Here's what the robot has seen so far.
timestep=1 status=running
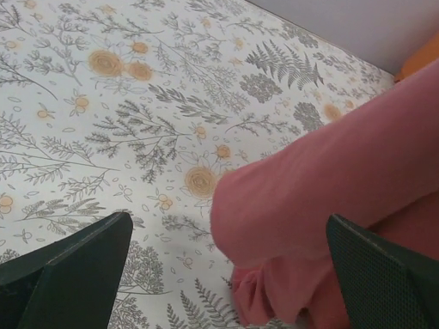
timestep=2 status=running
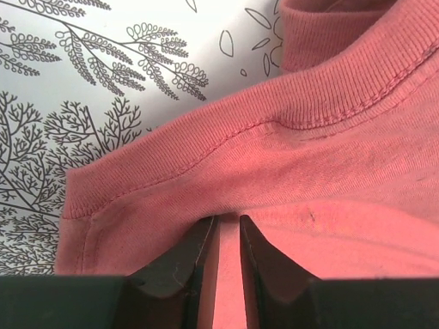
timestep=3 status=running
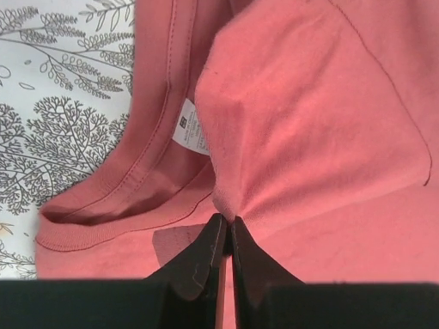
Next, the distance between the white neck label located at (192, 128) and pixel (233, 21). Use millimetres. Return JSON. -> {"answer_mm": 61}
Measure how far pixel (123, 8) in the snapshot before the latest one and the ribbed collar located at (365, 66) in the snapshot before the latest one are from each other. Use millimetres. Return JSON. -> {"answer_mm": 75}
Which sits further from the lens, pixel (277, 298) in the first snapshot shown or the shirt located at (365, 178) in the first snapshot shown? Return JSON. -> {"answer": "pixel (277, 298) in the first snapshot shown"}
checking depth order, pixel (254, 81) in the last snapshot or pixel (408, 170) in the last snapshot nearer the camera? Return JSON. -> {"answer": "pixel (254, 81) in the last snapshot"}
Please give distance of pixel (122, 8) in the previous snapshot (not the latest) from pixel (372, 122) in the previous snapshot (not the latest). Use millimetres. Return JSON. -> {"answer_mm": 89}
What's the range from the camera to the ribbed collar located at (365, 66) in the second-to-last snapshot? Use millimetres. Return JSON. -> {"answer_mm": 100}
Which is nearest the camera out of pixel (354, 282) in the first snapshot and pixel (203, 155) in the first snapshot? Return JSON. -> {"answer": "pixel (354, 282) in the first snapshot"}
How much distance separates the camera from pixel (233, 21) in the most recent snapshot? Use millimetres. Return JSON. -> {"answer_mm": 156}
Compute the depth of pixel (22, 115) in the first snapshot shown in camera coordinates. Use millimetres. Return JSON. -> {"answer_mm": 337}
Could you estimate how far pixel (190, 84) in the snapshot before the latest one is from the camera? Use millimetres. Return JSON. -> {"answer_mm": 121}
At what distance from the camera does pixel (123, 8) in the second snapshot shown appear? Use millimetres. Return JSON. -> {"answer_mm": 104}
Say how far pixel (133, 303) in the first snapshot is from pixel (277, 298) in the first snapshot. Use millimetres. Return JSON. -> {"answer_mm": 130}
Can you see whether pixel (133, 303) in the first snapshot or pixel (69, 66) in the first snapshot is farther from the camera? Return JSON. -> {"answer": "pixel (69, 66) in the first snapshot"}
